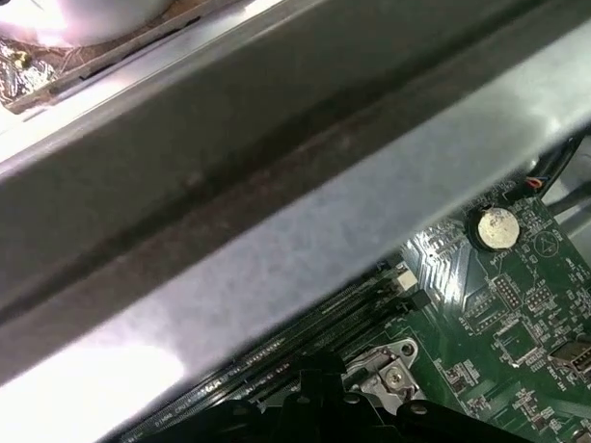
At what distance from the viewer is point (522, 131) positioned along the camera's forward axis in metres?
0.029

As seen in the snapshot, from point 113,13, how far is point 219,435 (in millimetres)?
207

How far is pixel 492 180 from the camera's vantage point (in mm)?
28

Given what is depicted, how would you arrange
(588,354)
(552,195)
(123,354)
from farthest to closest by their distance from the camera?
(552,195) > (588,354) > (123,354)

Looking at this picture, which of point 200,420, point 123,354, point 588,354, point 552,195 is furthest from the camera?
point 552,195

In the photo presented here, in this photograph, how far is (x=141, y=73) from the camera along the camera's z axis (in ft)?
0.703

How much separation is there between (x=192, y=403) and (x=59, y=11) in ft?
0.652

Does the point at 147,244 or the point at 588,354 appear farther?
the point at 588,354

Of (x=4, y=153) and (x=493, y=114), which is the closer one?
(x=493, y=114)

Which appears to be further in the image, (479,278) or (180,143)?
(479,278)

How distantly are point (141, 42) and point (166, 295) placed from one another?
226 mm

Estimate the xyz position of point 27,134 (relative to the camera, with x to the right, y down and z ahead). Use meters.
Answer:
(-0.146, -0.047, 0.207)

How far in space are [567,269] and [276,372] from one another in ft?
0.485

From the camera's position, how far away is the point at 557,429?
170 mm

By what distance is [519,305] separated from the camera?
0.584ft

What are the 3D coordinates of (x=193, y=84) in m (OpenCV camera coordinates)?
(-0.007, -0.010, 0.027)

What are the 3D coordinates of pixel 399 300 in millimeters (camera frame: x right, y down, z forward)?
(47, 36, 171)

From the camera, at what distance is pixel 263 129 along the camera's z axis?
1.09 inches

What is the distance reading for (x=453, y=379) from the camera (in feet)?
0.564

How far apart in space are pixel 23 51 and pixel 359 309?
0.722ft

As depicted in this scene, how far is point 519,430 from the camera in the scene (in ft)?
0.557

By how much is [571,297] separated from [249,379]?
157mm

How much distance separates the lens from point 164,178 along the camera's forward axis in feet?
0.088
